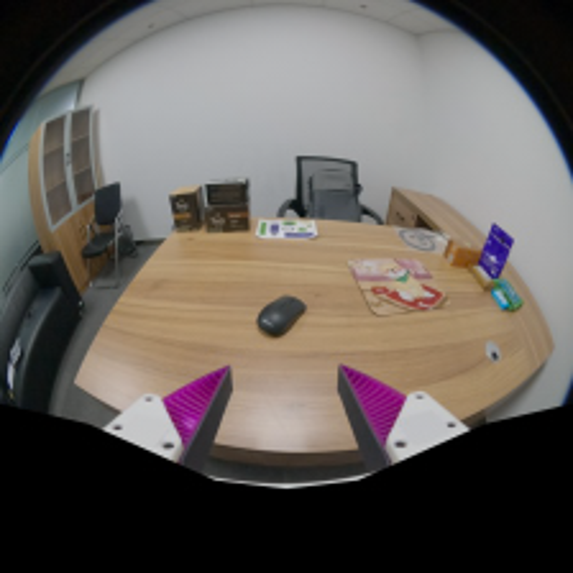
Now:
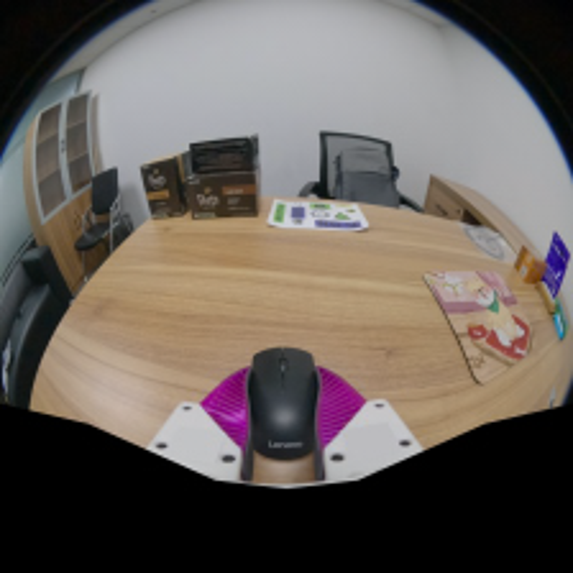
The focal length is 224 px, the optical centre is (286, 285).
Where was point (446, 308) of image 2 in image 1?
[358, 277]
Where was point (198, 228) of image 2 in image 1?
[212, 238]
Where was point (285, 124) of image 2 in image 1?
[268, 147]
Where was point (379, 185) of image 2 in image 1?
[344, 200]
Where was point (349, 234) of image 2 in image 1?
[305, 240]
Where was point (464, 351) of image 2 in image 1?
[365, 298]
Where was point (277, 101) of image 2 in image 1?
[261, 126]
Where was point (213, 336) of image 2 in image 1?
[231, 290]
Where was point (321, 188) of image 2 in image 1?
[297, 204]
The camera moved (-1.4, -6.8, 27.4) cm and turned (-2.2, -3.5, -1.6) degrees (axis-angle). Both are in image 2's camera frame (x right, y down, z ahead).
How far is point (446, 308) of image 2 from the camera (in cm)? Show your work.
Same point in image 1: (358, 277)
Lens distortion: too large to triangulate
Estimated depth ≈ 25.7 cm
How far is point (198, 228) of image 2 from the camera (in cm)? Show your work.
Same point in image 1: (212, 238)
Lens distortion: too large to triangulate
Estimated depth ≈ 41.6 cm
